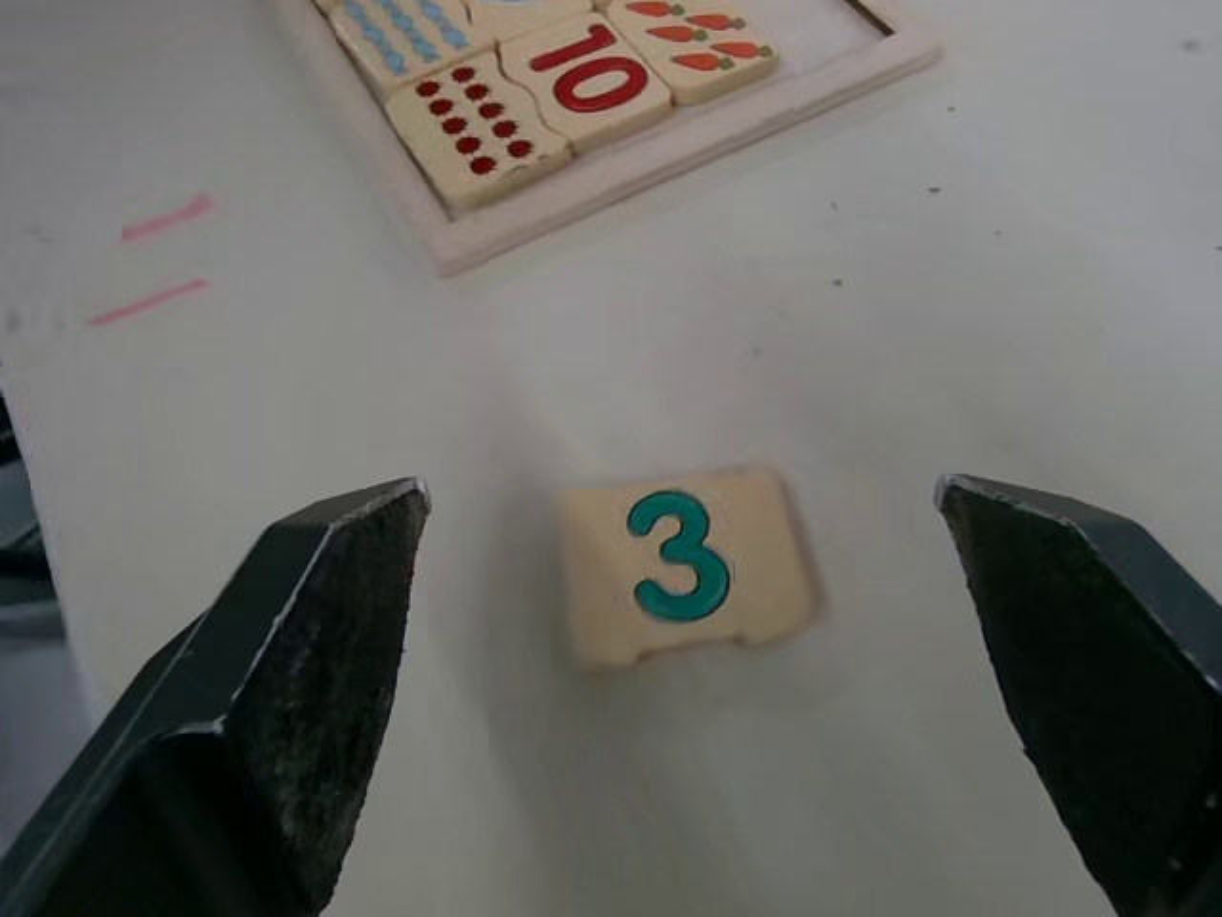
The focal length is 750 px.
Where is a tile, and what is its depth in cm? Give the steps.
Position in the image: (676, 562)
Endpoints: (567, 581), (800, 551)
Span in pixels = √((800 - 567)² + (581 - 551)²) = 235 px
Physical span ≈ 3.7 cm
Depth = focal length · physical span / span in pixels = 750 · 3.7 / 235 = 11.8 cm
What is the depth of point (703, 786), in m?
0.103
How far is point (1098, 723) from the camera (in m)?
0.069
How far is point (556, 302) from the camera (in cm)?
14.1
